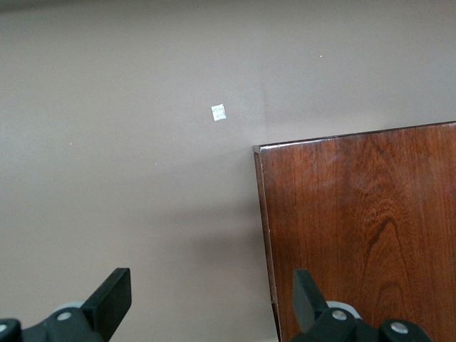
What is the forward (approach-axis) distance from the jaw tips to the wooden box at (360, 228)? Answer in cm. Something like 19.3cm.
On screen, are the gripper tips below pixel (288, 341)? No.
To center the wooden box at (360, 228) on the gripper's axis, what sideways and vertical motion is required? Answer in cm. In the gripper frame, pointing the fingers straight at the wooden box at (360, 228) calls for a shift of 18.0cm to the right and 2.6cm down.
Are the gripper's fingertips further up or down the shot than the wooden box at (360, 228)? In the shot, the gripper's fingertips appear further down.
